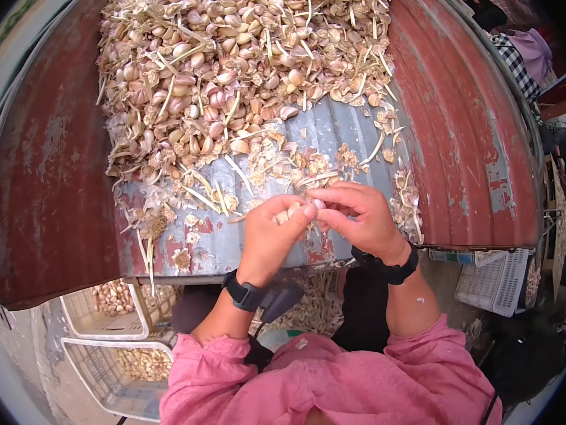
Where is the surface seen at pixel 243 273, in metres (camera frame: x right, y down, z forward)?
(-0.047, 0.072, 0.247)

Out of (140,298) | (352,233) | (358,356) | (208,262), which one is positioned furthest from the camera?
(140,298)

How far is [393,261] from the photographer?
0.786ft

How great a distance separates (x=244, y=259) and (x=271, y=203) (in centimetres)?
7.4

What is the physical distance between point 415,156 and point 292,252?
0.305 meters

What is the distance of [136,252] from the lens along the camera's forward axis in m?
0.316

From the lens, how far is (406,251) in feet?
0.778

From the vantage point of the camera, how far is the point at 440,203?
0.316 metres

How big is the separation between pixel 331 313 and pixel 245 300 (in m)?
0.595

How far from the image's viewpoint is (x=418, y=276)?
244mm

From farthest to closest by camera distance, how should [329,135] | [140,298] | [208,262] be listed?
[140,298] > [329,135] > [208,262]

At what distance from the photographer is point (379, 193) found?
221 mm

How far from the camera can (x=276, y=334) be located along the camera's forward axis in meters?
0.663

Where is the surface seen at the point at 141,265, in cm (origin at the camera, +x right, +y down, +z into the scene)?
(-24.7, 9.3, 31.5)

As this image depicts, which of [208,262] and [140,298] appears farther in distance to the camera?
[140,298]

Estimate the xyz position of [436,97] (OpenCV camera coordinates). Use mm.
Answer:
(272, -200, 270)

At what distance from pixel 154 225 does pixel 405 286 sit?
0.387 meters

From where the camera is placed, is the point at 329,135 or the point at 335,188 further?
the point at 329,135

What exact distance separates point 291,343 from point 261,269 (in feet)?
0.954

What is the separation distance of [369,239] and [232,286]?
16.8 centimetres

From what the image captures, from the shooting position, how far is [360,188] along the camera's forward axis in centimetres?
23.4

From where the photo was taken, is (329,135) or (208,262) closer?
(208,262)

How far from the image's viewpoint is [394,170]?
384 mm
